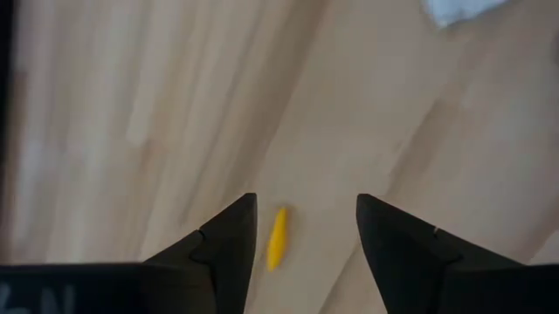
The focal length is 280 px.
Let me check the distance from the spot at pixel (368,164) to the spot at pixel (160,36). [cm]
About 21.3 cm.
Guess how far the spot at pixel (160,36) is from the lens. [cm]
About 24.4 cm.
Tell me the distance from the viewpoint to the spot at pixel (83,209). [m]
About 0.302 m.
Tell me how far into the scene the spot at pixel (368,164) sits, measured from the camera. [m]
About 0.248 m.
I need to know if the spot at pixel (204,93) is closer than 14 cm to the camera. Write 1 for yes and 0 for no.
0
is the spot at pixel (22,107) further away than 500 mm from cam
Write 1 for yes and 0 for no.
0
